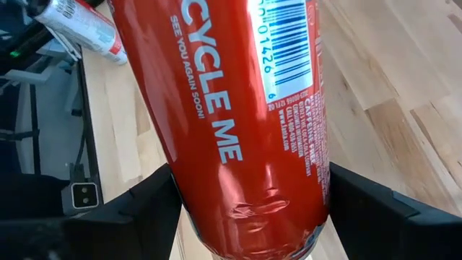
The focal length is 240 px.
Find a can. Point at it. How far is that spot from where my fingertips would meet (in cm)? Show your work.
Where the fingertips would meet: at (258, 170), depth ~ 10.9 cm
Can: at (225, 54), depth ~ 5.9 cm
Forward = object depth - fingertip depth = 5.9 - 10.9 = -5.0 cm
Right of the fingertips ~ -1.3 cm
Down from the fingertips ~ -3.8 cm
Total distance = sqrt(forward**2 + right**2 + down**2) = sqrt((-5.0)**2 + (-1.3)**2 + (-3.8)**2) = 6.4 cm
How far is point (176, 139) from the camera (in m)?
0.073
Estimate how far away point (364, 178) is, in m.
0.086
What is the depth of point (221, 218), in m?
0.078
